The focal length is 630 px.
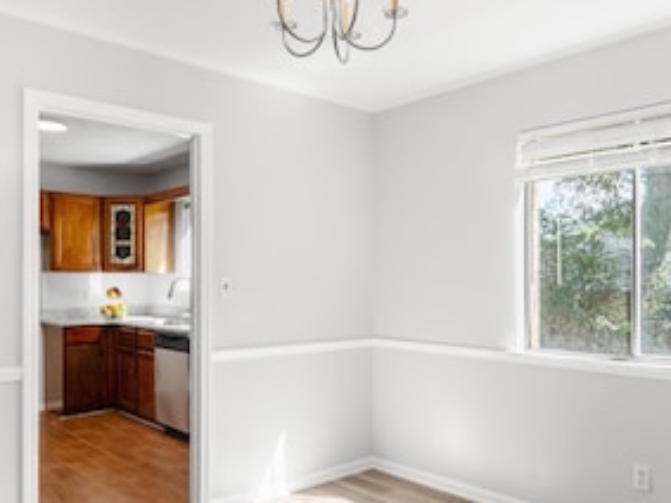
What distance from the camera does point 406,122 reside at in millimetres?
4377

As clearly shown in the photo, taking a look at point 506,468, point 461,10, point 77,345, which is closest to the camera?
point 461,10

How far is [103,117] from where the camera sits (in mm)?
3380

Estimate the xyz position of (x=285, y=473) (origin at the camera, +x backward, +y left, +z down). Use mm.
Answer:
(-3986, 304, 1442)

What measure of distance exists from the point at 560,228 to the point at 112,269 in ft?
16.3

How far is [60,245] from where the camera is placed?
22.0 feet

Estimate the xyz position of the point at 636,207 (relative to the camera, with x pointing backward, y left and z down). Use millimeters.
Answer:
(-3198, -1587, -220)

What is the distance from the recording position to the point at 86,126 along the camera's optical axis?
5150 millimetres

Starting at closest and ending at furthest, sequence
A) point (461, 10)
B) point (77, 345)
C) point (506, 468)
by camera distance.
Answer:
point (461, 10), point (506, 468), point (77, 345)

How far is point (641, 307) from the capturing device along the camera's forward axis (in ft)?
10.3

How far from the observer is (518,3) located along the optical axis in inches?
114

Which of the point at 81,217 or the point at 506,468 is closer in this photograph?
the point at 506,468

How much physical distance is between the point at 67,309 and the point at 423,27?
543 centimetres

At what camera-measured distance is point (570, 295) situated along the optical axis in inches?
137

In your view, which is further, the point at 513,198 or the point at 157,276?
the point at 157,276

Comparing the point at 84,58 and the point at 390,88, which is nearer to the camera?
the point at 84,58

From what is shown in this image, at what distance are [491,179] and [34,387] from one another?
2.70 metres

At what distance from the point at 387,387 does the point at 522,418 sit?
3.75 ft

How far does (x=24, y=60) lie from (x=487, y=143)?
2.46 meters

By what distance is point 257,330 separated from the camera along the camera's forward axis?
393cm

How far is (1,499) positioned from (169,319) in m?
3.87

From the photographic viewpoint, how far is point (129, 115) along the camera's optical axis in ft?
11.3

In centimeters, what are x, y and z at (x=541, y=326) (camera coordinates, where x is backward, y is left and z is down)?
(-361, -124, 45)
